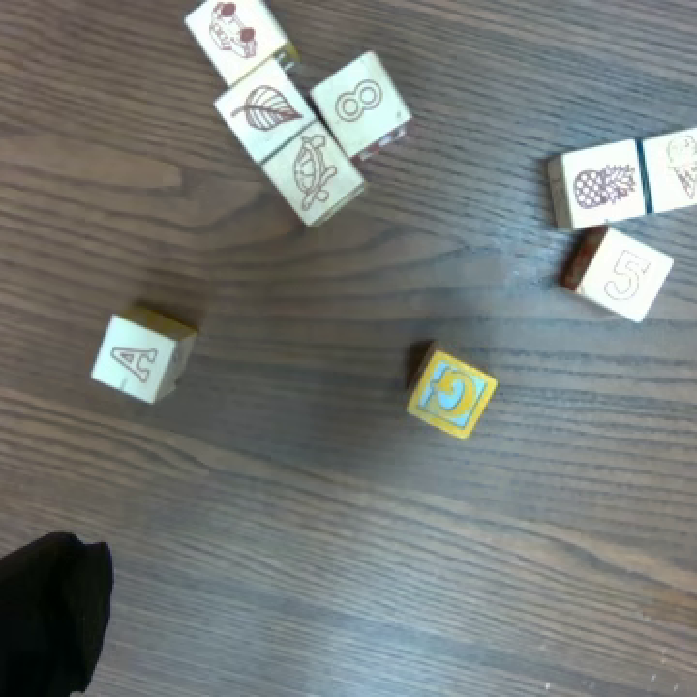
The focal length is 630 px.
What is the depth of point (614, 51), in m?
0.268
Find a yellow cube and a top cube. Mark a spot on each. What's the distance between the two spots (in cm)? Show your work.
Yellow cube: at (454, 390), depth: about 26.5 cm
Top cube: at (250, 37), depth: about 24.3 cm
Difference in the image plane: about 16.0 cm
Depth difference = 26.5 - 24.3 = 2.2 cm
Total distance = sqrt(difference in the image plane^2 + depth difference^2) = sqrt(16.0^2 + 2.2^2) = 16.2 cm
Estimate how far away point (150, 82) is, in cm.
27.6
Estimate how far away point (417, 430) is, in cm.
30.0
